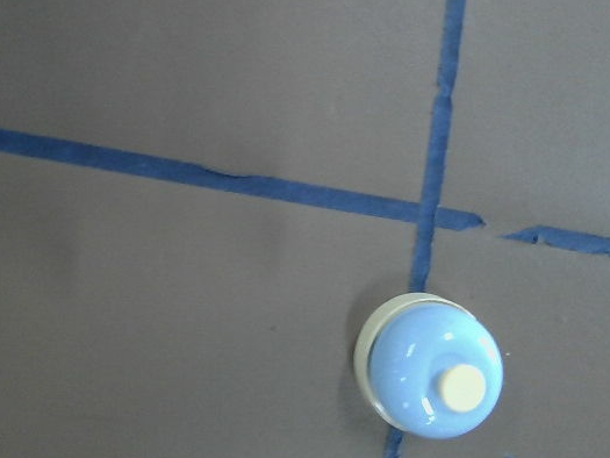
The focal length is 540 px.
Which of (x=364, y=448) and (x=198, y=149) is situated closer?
(x=198, y=149)

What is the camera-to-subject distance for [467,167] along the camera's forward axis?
0.876ft

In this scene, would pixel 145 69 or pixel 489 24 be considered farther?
pixel 489 24

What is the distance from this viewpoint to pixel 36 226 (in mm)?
231

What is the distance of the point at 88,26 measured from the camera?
23.1 centimetres

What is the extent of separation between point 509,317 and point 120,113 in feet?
0.693

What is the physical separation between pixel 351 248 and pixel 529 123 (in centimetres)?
11.0

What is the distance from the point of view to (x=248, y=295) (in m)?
0.249

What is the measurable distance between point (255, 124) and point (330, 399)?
0.134 metres

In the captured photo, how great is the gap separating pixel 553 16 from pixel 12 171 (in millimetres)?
267

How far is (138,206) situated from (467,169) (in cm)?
15.8

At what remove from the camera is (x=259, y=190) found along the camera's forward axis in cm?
24.8

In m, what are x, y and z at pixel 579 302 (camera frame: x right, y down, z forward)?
(0.141, 0.038, 0.283)

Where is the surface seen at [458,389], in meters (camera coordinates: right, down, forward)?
(0.061, 0.064, 0.220)

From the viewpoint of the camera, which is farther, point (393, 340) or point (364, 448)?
point (364, 448)

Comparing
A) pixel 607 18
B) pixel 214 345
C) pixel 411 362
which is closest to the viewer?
pixel 411 362

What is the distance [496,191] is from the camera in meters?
0.271

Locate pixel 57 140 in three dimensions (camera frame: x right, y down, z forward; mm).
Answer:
(-107, -39, 230)

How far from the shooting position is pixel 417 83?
0.260 metres

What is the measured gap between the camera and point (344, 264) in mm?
257

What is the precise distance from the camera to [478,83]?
266 millimetres

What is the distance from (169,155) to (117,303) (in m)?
0.070

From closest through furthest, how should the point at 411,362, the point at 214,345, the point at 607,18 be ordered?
the point at 411,362 → the point at 214,345 → the point at 607,18
